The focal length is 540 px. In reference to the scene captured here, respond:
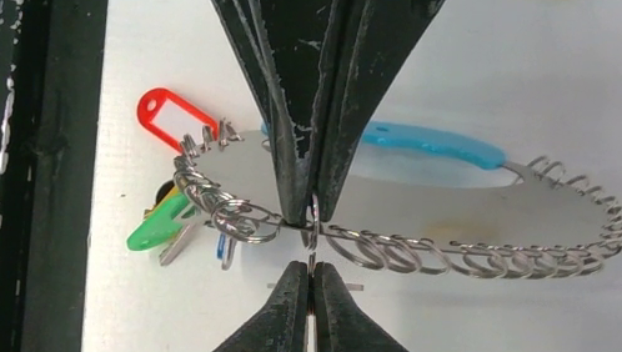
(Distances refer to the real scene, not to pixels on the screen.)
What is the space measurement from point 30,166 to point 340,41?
0.707ft

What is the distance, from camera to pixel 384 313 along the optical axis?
0.255 meters

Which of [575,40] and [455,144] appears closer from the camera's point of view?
[455,144]

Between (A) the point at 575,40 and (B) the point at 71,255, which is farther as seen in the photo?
(A) the point at 575,40

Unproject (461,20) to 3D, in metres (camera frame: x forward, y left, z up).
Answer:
(0.292, -0.081, 0.083)

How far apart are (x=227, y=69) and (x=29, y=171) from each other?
0.111m

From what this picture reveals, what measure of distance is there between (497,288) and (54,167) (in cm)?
23.1

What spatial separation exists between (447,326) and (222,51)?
177mm

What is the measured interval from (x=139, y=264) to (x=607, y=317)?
0.232 m

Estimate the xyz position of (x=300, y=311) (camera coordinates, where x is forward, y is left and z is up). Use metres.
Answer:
(0.107, 0.002, -0.027)

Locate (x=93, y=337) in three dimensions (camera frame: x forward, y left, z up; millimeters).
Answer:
(243, 100, -75)

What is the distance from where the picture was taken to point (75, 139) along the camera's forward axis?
0.908ft

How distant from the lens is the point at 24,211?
0.862 ft

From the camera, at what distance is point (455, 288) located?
260 mm

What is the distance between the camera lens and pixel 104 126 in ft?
0.868

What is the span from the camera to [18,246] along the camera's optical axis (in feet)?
0.844

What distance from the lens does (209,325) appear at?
0.813 feet

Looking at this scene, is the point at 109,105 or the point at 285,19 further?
the point at 109,105

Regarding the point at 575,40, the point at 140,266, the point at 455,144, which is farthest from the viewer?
the point at 575,40

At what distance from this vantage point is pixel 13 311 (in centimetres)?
25.0

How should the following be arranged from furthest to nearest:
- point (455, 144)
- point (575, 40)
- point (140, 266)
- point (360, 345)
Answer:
1. point (575, 40)
2. point (455, 144)
3. point (140, 266)
4. point (360, 345)

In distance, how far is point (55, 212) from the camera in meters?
0.269

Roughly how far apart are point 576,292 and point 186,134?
21.0cm
